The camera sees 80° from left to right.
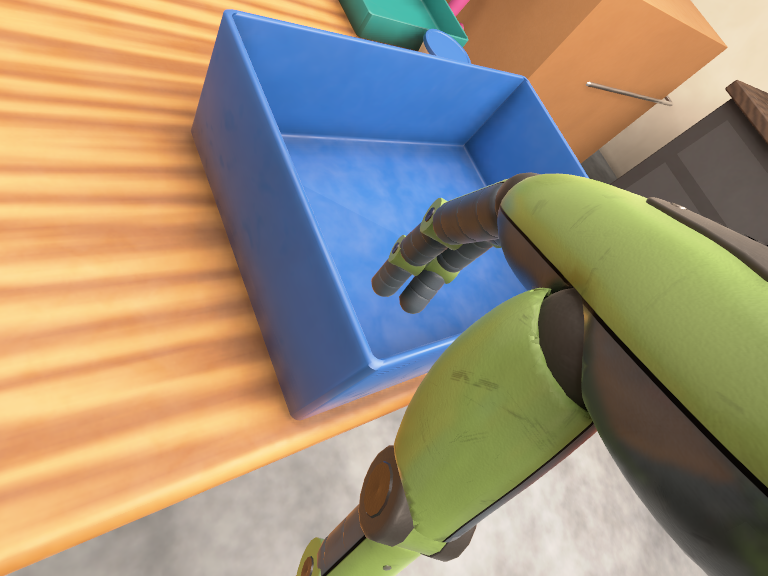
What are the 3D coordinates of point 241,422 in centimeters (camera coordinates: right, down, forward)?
(-13.0, 12.2, 41.7)

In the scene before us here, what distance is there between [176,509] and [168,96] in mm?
880

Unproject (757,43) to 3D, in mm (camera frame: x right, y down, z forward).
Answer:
(2050, -1342, 2519)

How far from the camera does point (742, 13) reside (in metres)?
2.548

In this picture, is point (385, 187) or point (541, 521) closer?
point (385, 187)

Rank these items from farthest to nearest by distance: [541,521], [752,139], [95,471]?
[752,139] > [541,521] > [95,471]

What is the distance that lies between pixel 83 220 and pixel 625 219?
0.475 meters

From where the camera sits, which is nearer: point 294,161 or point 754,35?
point 294,161

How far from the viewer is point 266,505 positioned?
3.641 ft

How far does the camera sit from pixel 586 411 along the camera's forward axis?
7.7cm

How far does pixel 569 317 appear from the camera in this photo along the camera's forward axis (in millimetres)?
77

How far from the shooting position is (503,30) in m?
1.622

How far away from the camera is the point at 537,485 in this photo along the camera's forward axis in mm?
1572

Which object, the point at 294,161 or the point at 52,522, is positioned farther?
the point at 294,161

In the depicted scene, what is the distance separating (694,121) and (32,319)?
11.224ft

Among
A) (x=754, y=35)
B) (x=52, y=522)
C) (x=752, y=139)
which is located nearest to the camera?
(x=52, y=522)

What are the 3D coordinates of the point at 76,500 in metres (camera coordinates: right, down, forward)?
(-0.224, 0.154, 0.334)

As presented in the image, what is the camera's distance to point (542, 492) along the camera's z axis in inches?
61.79

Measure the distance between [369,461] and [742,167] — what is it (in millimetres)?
1905

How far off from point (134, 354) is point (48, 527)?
13.5 cm

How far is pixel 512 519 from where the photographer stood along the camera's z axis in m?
1.456

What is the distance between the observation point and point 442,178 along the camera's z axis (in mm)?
740

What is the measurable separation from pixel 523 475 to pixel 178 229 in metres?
0.464
